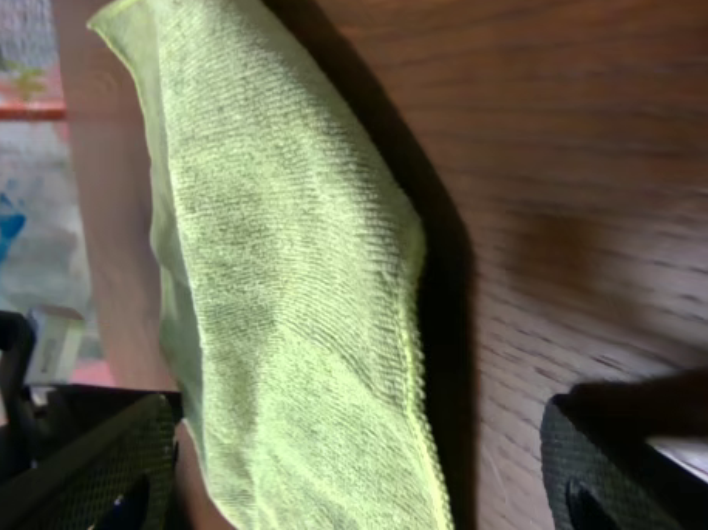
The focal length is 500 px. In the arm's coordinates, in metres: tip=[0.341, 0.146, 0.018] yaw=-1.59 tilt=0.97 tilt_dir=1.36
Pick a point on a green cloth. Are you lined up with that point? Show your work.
Green cloth: pixel (286, 231)
Going straight down, the gripper lands at: (471, 382)
Error right in the image ≈ -0.069 m
Error up in the image ≈ 0.023 m
Image right, in the arm's axes = (cos(yaw), sin(yaw)) = (cos(-1.59), sin(-1.59)) = (-0.019, -1.000)
Image up, in the arm's axes = (-sin(yaw), cos(yaw)) = (1.000, -0.019)
Move = error right × image right + error up × image up = -0.069 × (-0.019, -1.000) + 0.023 × (1.000, -0.019) = (0.024, 0.069) m
Goal = tip + move = (0.341, 0.146) + (0.024, 0.069) = (0.365, 0.215) m
Distance to move = √(0.024² + 0.069²) = 0.073 m
Lined up (within 0.02 m)? 0.073 ≥ 0.02, so no
